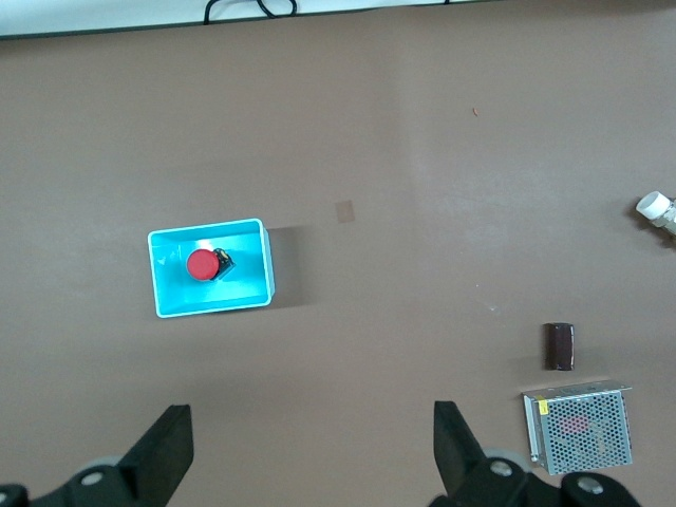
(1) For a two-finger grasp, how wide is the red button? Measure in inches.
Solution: approx. 1.5 inches
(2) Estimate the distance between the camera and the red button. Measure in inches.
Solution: approx. 19.4 inches
